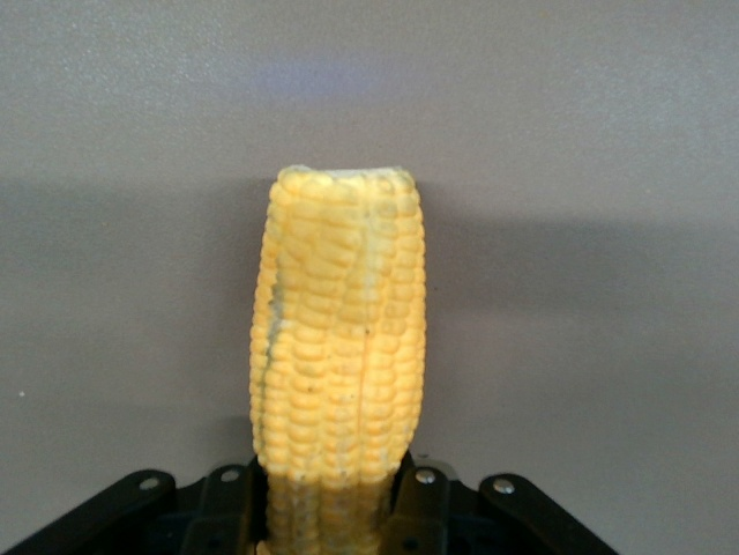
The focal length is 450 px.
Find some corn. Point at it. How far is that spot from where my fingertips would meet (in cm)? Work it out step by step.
Where the fingertips would meet: at (342, 442), depth ≈ 16.4 cm
Corn: at (340, 300), depth ≈ 10.4 cm
Forward = object depth - fingertip depth = 10.4 - 16.4 = -6.0 cm
Right of the fingertips ≈ 0.3 cm
Down from the fingertips ≈ -5.5 cm
Total distance = √(forward² + right² + down²) = √((-6.0)² + 0.3² + (-5.5)²) = 8.1 cm
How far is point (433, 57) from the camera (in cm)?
12.9
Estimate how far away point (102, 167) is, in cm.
13.3
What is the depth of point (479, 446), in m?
0.162
